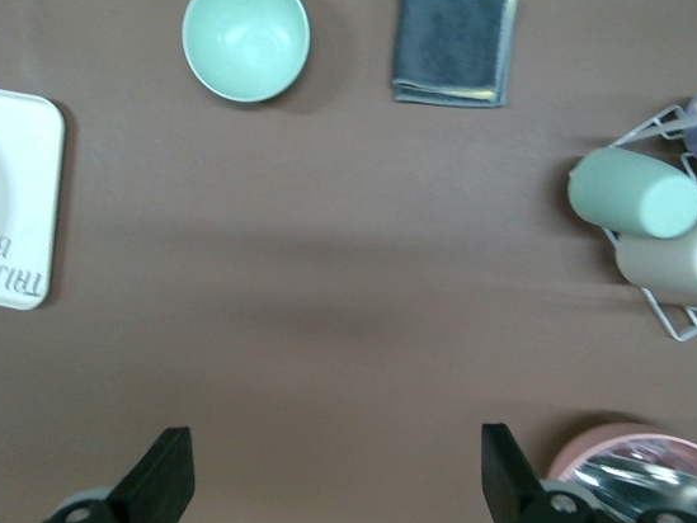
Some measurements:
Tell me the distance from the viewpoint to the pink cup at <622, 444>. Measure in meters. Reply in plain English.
Along the camera's viewing axis, the pink cup at <622, 444> is 0.521 m out.

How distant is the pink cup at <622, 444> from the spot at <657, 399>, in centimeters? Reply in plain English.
A string stretched from the spot at <657, 399> to the pink cup at <622, 444> would measure 7.6 cm.

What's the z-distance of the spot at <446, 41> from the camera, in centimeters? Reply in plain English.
The spot at <446, 41> lies at roughly 52.3 cm from the camera.

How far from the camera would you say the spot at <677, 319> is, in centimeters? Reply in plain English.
Measured from the camera, the spot at <677, 319> is 53.4 cm away.

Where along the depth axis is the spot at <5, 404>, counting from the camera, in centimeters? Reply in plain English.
The camera is separated from the spot at <5, 404> by 67.2 cm.

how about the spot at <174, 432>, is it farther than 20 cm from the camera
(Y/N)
N.

